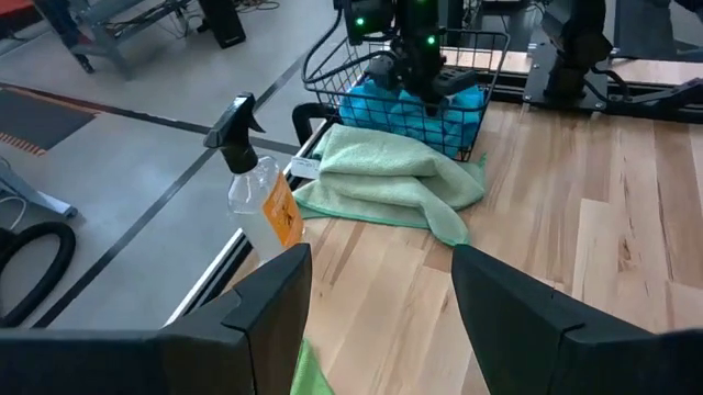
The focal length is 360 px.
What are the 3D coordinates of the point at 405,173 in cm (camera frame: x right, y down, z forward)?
(7.5, -3.8, 51.2)

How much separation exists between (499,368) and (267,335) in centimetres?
5.3

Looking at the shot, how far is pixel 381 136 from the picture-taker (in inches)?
21.87

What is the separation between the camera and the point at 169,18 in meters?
3.688

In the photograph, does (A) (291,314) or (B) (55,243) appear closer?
(A) (291,314)

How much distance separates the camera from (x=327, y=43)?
2.885m

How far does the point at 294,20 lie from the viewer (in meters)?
3.297

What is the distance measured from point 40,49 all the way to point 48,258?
11.088ft

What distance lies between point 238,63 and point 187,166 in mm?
1235

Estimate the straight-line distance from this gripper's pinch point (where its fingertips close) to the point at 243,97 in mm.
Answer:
321

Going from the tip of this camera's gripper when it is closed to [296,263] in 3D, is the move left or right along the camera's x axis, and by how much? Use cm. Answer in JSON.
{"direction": "left", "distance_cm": 2.4}

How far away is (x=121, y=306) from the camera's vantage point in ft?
4.833

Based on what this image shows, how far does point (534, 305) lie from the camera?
6.8 centimetres

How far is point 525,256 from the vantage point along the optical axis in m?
0.446

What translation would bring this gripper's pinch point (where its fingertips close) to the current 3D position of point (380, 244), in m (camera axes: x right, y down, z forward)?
(0.027, 0.041, 0.381)

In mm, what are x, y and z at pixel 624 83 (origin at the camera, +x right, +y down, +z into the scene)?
(453, -195, 589)

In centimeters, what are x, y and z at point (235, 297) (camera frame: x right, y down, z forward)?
(-2.3, 1.9, 7.0)

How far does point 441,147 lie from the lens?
0.561m

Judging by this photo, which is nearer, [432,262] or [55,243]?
[432,262]

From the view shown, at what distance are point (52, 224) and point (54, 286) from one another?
0.368 metres

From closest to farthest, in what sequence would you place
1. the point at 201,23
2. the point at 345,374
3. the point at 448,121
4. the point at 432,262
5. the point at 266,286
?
the point at 266,286 < the point at 345,374 < the point at 432,262 < the point at 448,121 < the point at 201,23

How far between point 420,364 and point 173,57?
3530mm

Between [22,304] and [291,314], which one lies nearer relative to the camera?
[291,314]

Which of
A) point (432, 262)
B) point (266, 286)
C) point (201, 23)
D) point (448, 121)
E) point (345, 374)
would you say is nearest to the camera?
point (266, 286)

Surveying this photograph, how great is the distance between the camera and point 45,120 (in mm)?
2710

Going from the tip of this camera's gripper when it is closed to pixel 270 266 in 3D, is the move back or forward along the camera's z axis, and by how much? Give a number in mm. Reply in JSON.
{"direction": "back", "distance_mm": 23}

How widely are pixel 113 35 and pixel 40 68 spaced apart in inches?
43.36
